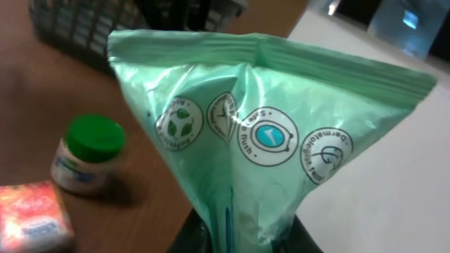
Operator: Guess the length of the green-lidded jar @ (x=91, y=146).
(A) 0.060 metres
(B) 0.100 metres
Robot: (B)
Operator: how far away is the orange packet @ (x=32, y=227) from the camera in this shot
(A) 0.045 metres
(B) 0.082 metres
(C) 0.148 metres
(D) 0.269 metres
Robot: (D)
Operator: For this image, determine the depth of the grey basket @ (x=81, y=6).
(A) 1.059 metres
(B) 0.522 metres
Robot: (B)
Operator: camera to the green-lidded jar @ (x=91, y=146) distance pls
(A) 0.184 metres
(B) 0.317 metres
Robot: (B)
